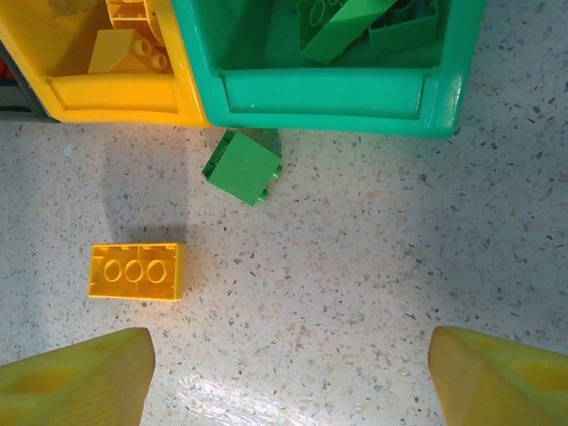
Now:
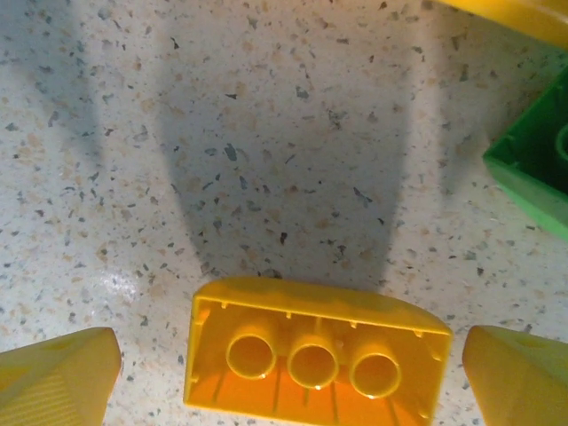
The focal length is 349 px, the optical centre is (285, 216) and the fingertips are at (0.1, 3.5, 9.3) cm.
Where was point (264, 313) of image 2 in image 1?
[117, 250]
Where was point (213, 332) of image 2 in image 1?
[101, 263]
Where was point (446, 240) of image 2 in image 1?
[208, 216]
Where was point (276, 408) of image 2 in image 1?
[120, 293]
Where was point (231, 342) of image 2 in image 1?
[106, 265]
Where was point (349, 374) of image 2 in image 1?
[146, 273]
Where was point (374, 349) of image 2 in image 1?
[156, 259]
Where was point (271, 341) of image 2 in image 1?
[119, 262]
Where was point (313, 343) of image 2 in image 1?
[134, 261]
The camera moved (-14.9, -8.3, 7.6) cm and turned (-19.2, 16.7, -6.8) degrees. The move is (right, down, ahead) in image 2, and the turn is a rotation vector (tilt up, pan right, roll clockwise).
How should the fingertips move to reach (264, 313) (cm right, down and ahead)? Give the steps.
In image 1: (117, 250)
Lens distortion: small
Without the rotation = (117, 250) rotated by (19.2, -16.7, 6.8) degrees = (-41, 92)
Parallax in x = -41 - 264 = -305 px
Pixels from centre = -41 - 285 = -326 px
Depth = (focal length * move right - pixels from centre * move ahead) / parallax = (349 * (-14.9) - (-326) * 7.6) / (-305) = (-5200.1 - (-2477.6)) / (-305) = -2722.5 / (-305) = 8.9 cm
Right of the camera = (x - centre x) * depth / focal length = (264 - 285) * 8.9 / 349 = -0.5 cm
Down from the camera = (y - centre y) * depth / focal length = (313 - 216) * 8.9 / 349 = 2.5 cm
From the fingertips = (right, down, depth) - fingertips = (-0.5, 2.5, 8.9) - (0.1, 3.5, 9.3) = (-0.6, -1.0, -0.4) cm
Is that point where the fingertips would close? maybe
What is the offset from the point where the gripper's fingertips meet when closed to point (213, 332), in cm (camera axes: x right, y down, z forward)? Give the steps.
In image 1: (101, 263)
Lens distortion: small
Without the rotation = (101, 263) rotated by (19.2, -16.7, 6.8) degrees = (-64, 105)
Parallax in x = -64 - 213 = -277 px
Pixels from centre = -64 - 285 = -349 px
Depth = (focal length * move right - pixels from centre * move ahead) / parallax = (349 * (-14.9) - (-349) * 7.6) / (-277) = (-5200.1 - (-2652.4)) / (-277) = -2547.7 / (-277) = 9.2 cm
Right of the camera = (x - centre x) * depth / focal length = (213 - 285) * 9.2 / 349 = -1.9 cm
Down from the camera = (y - centre y) * depth / focal length = (332 - 216) * 9.2 / 349 = 3.1 cm
From the fingertips = (right, down, depth) - fingertips = (-1.9, 3.1, 9.2) - (0.1, 3.5, 9.3) = (-2.0, -0.4, -0.1) cm
Is that point where the fingertips would close? maybe
